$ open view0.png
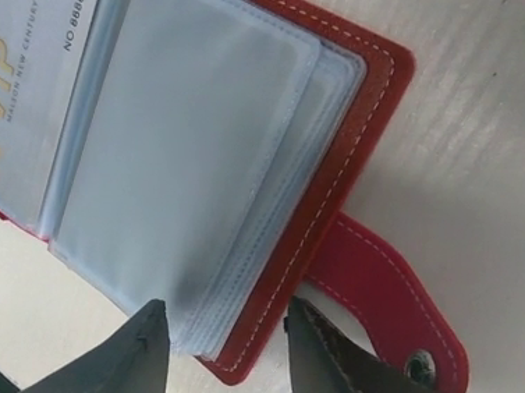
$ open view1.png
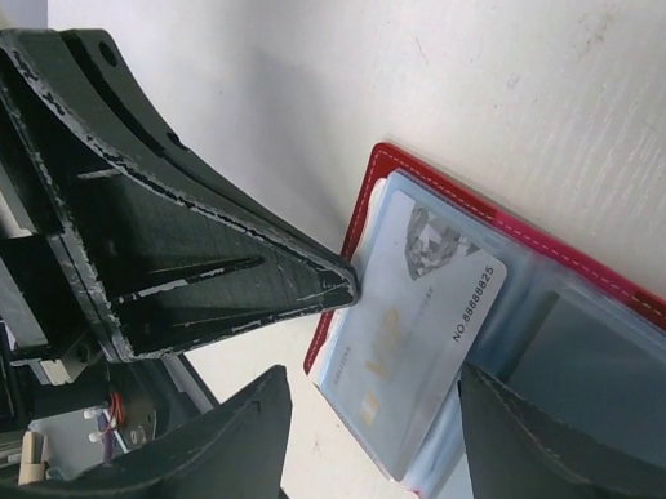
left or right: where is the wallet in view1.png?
Right.
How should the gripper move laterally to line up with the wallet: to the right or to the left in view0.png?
Left.
